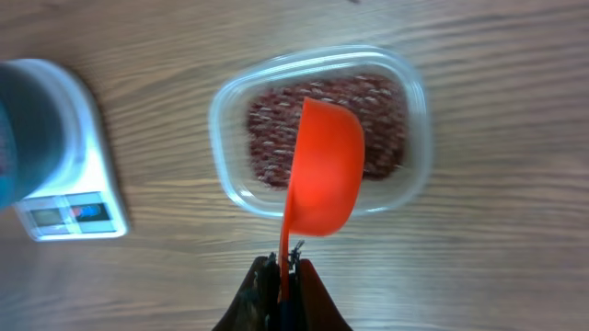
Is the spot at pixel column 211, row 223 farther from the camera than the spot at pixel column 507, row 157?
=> Yes.
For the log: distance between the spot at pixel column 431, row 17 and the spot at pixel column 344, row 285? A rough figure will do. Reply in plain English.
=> Straight line: 26 cm.
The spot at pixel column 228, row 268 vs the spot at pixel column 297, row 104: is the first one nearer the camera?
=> No.
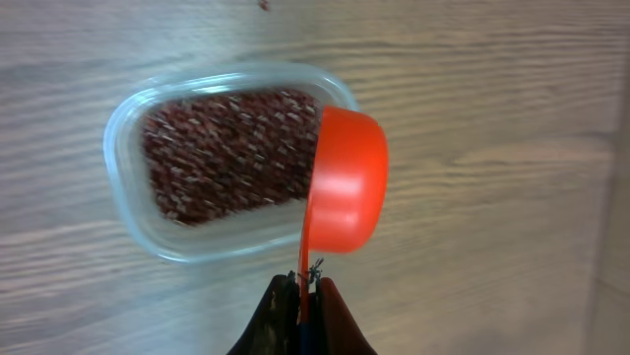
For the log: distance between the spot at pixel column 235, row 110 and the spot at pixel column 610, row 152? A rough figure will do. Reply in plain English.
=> Straight line: 48 cm.
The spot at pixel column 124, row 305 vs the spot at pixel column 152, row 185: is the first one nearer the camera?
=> No.
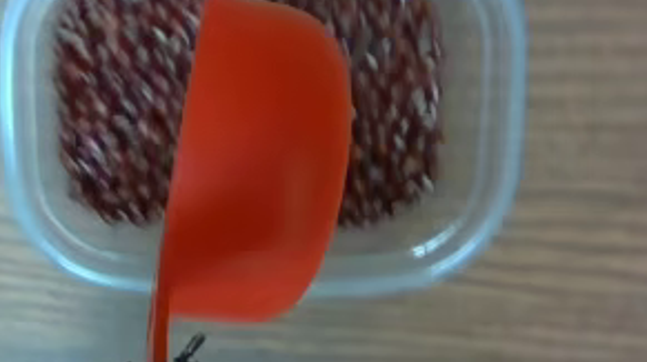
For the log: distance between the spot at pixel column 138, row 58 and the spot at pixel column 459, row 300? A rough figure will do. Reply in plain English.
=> Straight line: 17 cm.
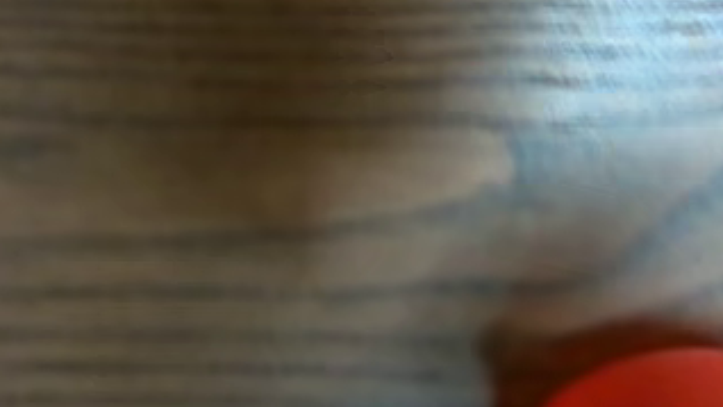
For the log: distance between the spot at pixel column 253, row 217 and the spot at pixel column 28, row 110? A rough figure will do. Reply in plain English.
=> Straight line: 4 cm.
